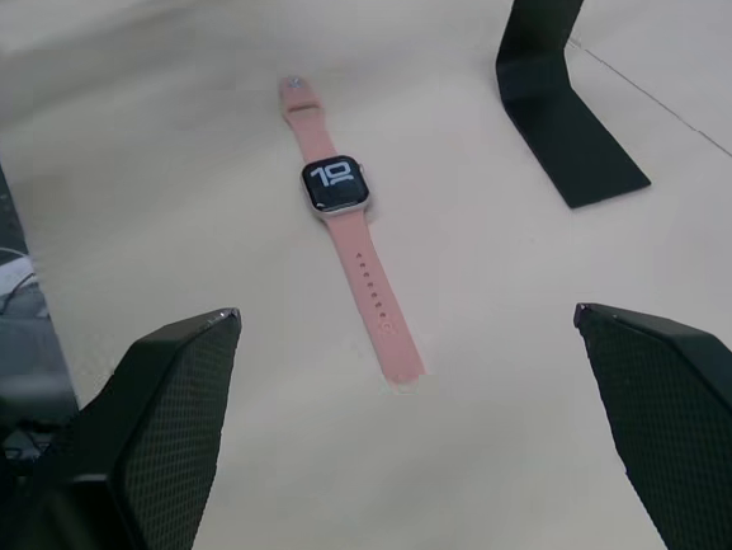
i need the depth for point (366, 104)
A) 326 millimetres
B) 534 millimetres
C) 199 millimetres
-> A)
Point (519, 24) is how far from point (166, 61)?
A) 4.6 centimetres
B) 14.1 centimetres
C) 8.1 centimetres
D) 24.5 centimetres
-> D)
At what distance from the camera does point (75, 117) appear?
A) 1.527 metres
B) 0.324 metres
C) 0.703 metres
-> B)
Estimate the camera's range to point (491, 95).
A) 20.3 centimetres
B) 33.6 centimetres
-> B)
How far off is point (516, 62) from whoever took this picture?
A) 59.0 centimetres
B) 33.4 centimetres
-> B)
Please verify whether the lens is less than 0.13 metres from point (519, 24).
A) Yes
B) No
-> B)
